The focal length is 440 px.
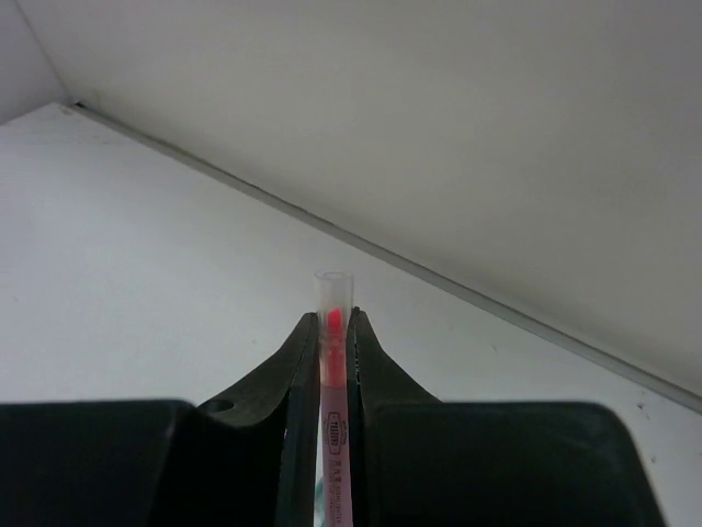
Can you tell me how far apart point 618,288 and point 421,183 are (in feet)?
0.652

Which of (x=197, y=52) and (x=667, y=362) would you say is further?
(x=197, y=52)

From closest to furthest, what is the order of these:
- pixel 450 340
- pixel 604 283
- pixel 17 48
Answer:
pixel 604 283
pixel 450 340
pixel 17 48

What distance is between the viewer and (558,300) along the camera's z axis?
419 millimetres

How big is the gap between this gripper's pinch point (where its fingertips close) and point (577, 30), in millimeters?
255

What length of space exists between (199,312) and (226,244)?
0.101 m

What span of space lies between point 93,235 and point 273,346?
294 millimetres

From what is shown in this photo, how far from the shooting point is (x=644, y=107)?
0.276 meters

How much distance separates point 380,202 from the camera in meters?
0.482

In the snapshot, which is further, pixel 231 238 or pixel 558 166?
pixel 231 238

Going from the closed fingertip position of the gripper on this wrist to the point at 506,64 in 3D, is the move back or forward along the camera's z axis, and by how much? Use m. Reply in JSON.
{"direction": "forward", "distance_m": 0.161}

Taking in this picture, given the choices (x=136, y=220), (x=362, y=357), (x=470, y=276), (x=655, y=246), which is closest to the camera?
(x=362, y=357)

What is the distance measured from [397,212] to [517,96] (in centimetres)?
18.5

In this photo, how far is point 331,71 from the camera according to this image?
16.03 inches

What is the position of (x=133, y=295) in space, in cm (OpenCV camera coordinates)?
(-24.0, 3.2, 47.1)

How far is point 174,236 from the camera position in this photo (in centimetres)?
53.2

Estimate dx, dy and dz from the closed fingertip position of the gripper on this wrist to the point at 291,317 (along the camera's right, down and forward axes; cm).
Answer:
(-5.9, 3.3, 29.9)

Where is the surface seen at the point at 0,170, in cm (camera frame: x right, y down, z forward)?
(-52.3, -14.2, 63.6)

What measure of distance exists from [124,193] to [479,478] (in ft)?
2.160

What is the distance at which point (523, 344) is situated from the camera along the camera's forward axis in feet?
1.380

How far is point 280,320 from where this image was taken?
44.6 cm

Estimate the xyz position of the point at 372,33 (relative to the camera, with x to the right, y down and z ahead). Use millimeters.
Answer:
(16, -193, 357)

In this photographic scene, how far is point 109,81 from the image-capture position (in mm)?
679

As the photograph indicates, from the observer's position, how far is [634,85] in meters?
0.272

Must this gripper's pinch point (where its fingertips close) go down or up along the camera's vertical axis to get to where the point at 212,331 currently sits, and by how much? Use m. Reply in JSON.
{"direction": "down", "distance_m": 0.046}

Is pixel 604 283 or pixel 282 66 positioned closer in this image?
pixel 604 283

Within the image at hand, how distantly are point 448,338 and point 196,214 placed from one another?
0.351m
